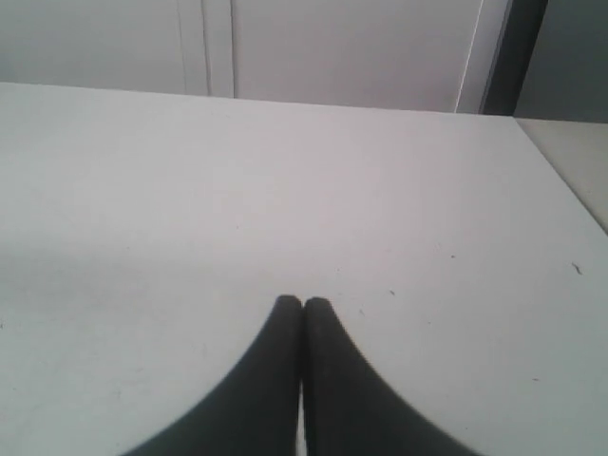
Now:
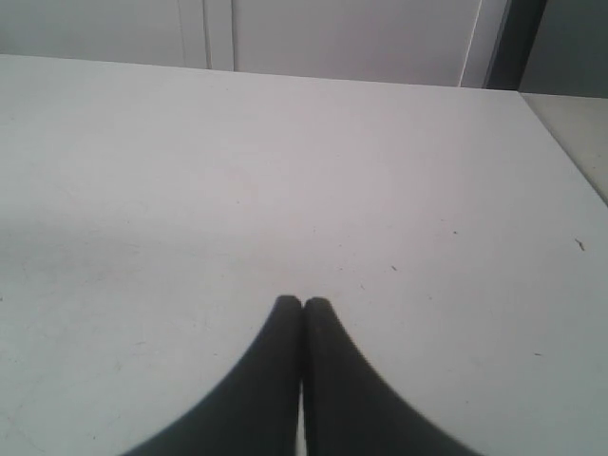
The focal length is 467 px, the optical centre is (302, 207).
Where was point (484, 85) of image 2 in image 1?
[480, 110]
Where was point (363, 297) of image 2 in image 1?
[361, 323]
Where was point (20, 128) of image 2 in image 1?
[23, 155]
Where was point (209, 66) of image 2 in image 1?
[209, 93]
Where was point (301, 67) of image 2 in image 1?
[300, 94]
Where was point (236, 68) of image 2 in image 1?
[236, 96]
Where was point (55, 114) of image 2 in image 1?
[58, 141]
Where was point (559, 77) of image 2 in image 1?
[553, 102]
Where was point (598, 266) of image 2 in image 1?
[596, 290]
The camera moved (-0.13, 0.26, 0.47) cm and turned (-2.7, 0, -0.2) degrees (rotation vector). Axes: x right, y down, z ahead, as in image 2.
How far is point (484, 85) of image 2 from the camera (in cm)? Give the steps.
Same point in image 1: (480, 110)
Lens distortion: small
With the camera's turn undone = (480, 110) rotated by (2.7, 0, 0.2) degrees = (482, 87)
Shift in x = 482 - 484 = -2 px, too small to triangulate
Depth by eye ~ 88.1 cm
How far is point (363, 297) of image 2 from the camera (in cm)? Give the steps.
Same point in image 1: (361, 323)
Lens distortion: small
With the camera's turn undone = (361, 323) rotated by (2.7, 0, 0.2) degrees = (360, 300)
Shift in x = 360 - 363 = -3 px, too small to triangulate
Depth by eye ~ 35.1 cm
